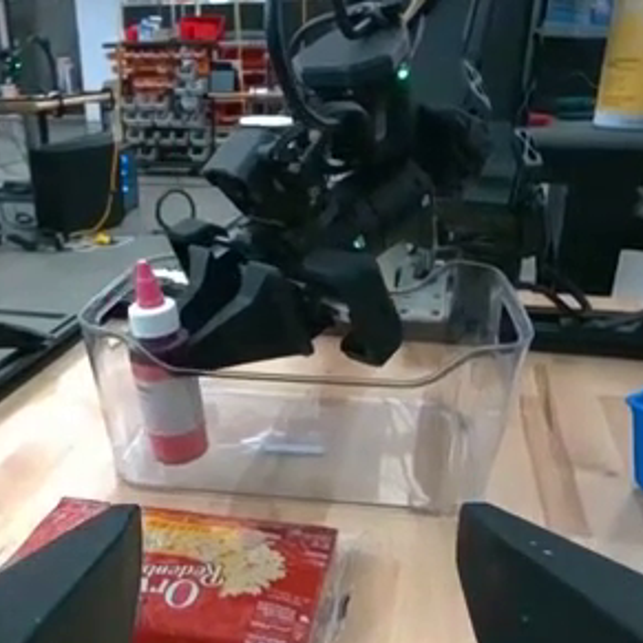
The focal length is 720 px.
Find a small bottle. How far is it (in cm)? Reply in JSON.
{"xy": [173, 405], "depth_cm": 39.9}
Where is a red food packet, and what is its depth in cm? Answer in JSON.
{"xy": [241, 575], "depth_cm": 33.4}
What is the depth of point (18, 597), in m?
0.07
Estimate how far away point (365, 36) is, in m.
0.40
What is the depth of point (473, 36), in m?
0.46
